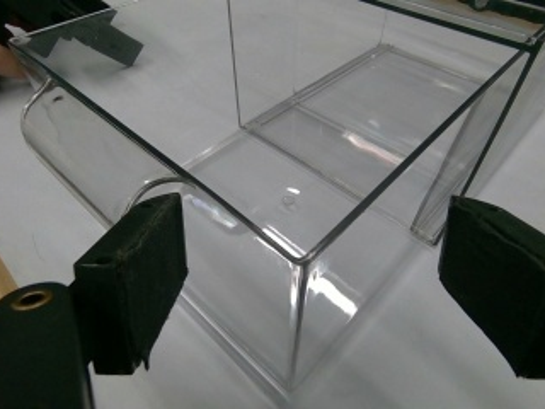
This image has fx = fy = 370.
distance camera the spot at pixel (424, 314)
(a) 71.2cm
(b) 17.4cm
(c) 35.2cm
(b) 17.4cm
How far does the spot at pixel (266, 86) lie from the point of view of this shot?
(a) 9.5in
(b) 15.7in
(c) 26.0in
(a) 9.5in
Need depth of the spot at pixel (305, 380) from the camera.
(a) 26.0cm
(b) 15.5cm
(b) 15.5cm
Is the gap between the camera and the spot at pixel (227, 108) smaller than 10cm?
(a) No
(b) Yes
(a) No
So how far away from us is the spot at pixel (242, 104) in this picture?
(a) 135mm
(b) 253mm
(b) 253mm
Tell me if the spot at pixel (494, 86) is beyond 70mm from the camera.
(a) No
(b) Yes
(b) Yes
